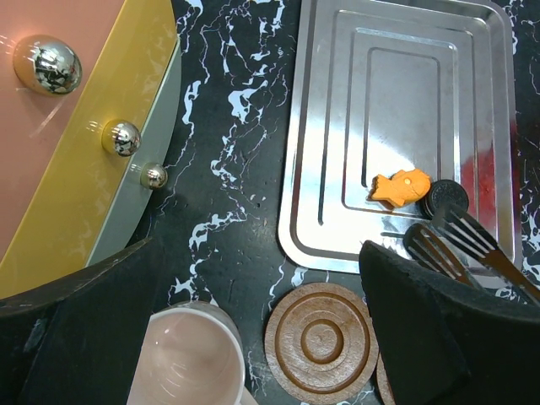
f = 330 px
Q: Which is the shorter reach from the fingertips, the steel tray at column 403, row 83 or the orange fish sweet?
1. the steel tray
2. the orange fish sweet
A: 2
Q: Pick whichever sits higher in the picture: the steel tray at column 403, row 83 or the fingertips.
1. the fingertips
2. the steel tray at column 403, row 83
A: 2
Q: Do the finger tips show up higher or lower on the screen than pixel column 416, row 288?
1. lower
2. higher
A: 2
